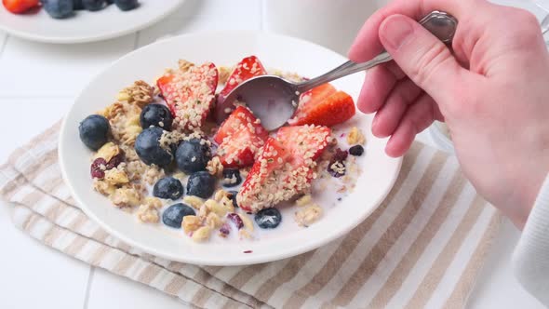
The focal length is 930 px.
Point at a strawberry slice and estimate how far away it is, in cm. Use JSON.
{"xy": [284, 167], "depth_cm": 53.4}
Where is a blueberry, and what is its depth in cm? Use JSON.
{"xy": [152, 148], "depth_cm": 53.5}
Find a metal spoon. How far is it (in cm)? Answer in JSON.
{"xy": [287, 93], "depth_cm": 57.3}
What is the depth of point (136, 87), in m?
0.583
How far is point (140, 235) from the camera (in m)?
0.503
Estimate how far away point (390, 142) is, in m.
0.540
